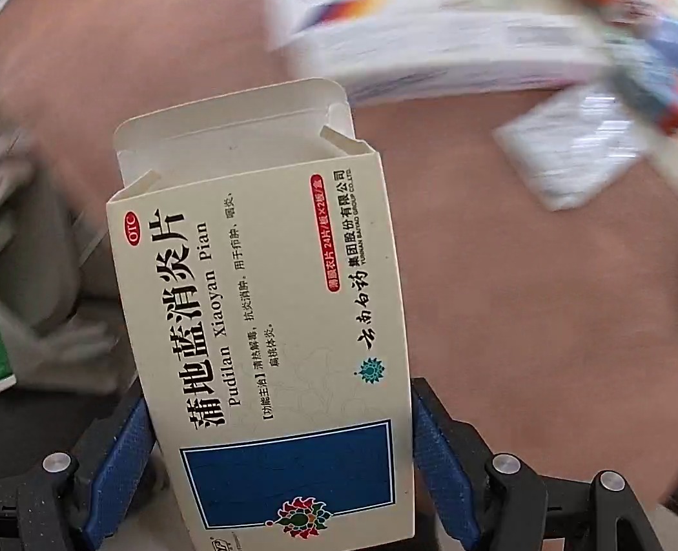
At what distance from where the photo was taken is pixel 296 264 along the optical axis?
0.09 m

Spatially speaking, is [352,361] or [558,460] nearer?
[352,361]

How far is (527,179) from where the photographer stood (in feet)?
0.77

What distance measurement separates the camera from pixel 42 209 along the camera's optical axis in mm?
562

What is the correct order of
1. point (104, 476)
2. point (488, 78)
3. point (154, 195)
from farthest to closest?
point (488, 78) → point (154, 195) → point (104, 476)

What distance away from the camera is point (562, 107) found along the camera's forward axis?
0.23 metres

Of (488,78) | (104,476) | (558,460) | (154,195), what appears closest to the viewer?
(104,476)

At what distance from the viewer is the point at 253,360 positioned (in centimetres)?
9.2

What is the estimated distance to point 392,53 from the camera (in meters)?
0.23

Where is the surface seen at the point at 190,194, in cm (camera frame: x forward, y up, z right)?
(8.6, 1.9, -3.4)

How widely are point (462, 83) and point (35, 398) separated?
89.8cm

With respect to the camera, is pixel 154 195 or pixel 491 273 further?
pixel 491 273

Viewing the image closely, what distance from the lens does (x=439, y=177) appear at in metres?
0.24

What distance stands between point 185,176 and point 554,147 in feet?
0.77

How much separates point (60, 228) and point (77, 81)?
0.39 m

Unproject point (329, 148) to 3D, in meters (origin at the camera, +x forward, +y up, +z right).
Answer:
(0.121, 0.040, -0.002)

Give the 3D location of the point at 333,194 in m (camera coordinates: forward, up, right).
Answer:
(0.093, 0.019, -0.001)

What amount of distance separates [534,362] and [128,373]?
1019 millimetres

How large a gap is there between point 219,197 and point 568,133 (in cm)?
25.3

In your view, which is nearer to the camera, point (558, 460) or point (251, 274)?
point (251, 274)

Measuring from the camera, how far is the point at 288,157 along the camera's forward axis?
0.393 feet

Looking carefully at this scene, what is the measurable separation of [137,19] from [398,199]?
0.29 meters

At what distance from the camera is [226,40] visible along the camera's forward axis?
263 mm
